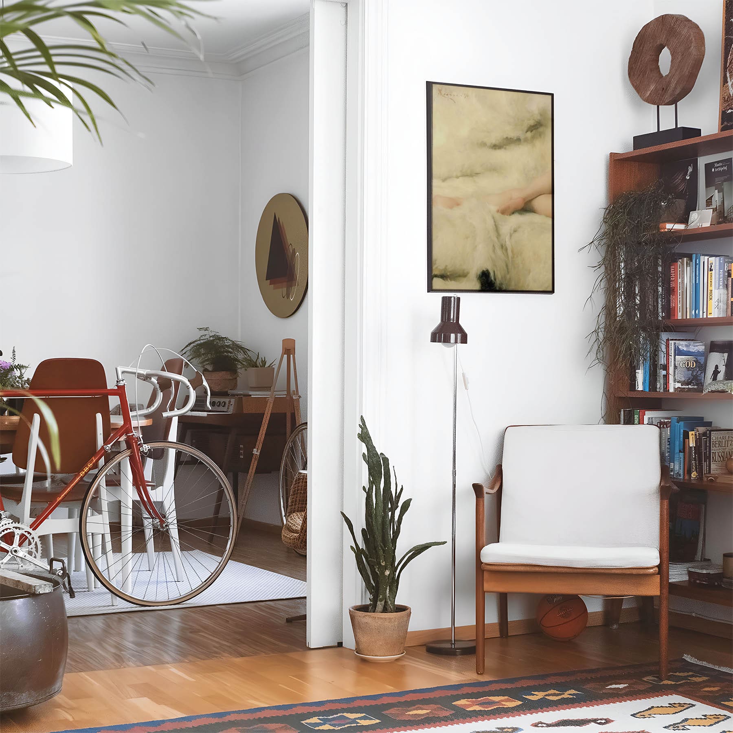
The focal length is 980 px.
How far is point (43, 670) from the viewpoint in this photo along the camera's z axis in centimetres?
268

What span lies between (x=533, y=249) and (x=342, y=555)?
140 centimetres

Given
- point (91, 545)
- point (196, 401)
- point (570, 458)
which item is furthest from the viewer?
point (196, 401)

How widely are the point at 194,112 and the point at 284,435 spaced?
8.14ft

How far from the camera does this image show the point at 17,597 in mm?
2662

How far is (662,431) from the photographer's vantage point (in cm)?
389

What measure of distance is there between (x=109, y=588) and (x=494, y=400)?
1751 mm

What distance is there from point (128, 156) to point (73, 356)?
1.42 meters

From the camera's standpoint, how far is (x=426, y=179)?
3654mm

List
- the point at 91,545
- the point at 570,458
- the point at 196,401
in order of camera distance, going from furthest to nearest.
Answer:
1. the point at 196,401
2. the point at 91,545
3. the point at 570,458

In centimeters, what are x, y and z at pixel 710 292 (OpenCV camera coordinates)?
(131, -28, 372)

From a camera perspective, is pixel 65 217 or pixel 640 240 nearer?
pixel 640 240

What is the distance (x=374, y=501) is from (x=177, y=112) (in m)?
4.36

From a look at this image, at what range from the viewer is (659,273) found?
3.87 m

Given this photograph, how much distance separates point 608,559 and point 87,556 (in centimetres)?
213

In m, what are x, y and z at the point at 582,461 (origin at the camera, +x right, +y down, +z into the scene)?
(0.80, 0.35, 3.61)

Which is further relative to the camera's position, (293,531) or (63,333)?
(63,333)

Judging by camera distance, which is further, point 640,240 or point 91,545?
point 91,545

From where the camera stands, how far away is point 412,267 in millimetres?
3629

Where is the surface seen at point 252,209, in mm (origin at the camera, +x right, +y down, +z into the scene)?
(-799, -1105, 6883)

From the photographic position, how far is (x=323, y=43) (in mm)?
3600

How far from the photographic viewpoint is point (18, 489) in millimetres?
4191

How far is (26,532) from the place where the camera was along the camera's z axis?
3760mm
